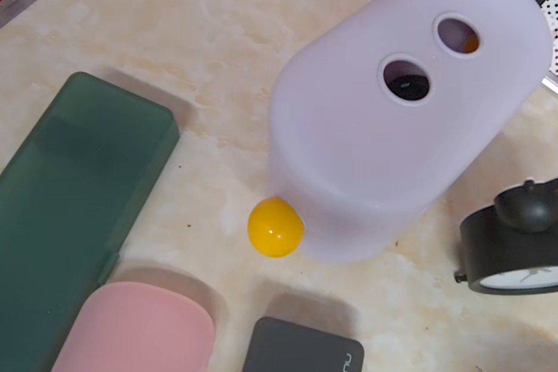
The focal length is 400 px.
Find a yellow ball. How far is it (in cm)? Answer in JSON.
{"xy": [276, 229], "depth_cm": 21.1}
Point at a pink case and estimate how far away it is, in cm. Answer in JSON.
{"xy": [141, 337], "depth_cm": 23.7}
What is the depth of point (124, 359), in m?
0.232
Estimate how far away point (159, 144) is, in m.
0.255
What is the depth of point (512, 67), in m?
0.228
